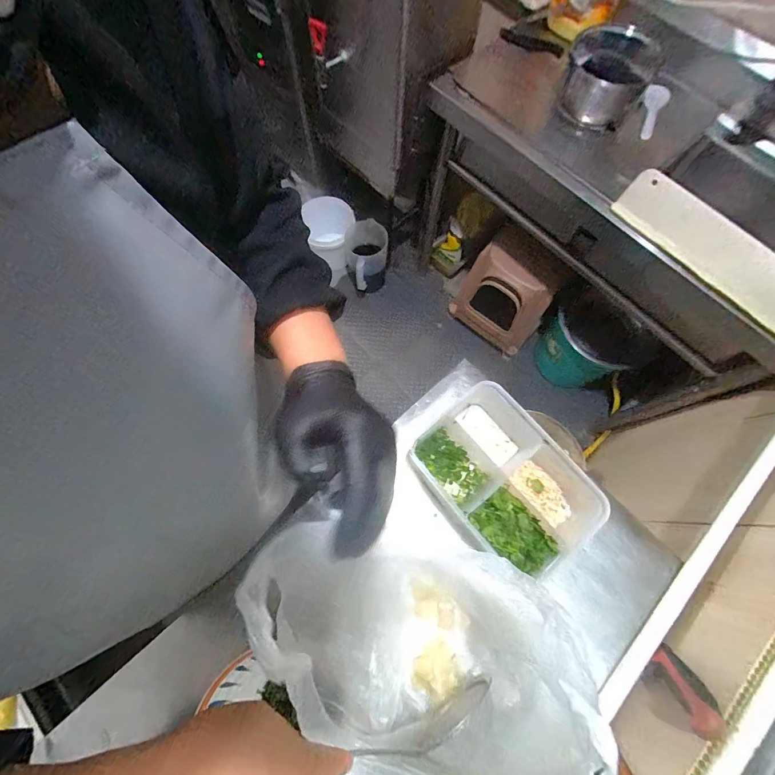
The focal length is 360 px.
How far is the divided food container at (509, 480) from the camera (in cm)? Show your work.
Edge pixels: (440, 417), (571, 553)
Real span: about 25.2 cm
Apparent span = sqrt((571 - 440)^2 + (553 - 417)^2) = 189 px
Depth = focal length * real span / apparent span = 360 * 25.2 / 189 = 48.0 cm
